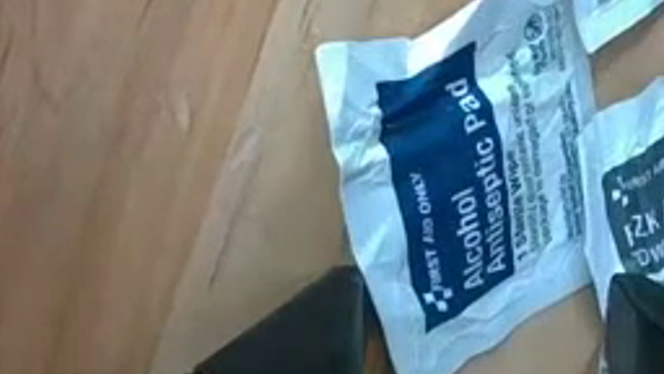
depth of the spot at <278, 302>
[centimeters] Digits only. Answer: 9.9
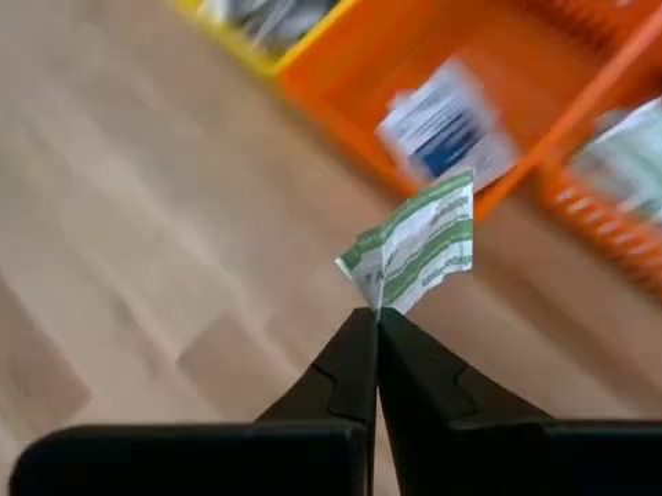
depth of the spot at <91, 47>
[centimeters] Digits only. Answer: 29.9
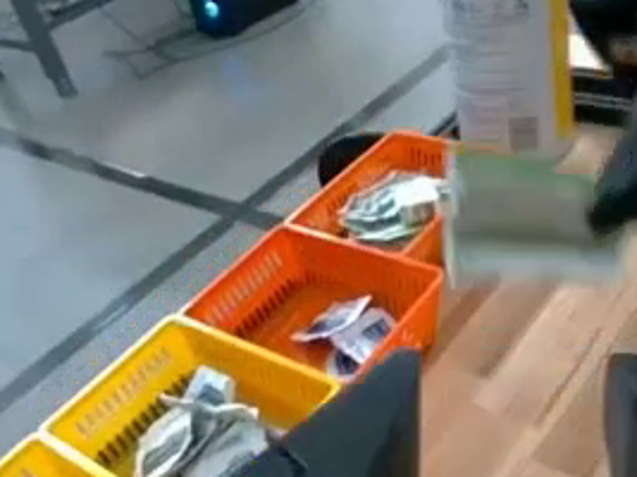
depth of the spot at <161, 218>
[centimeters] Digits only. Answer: 246.6
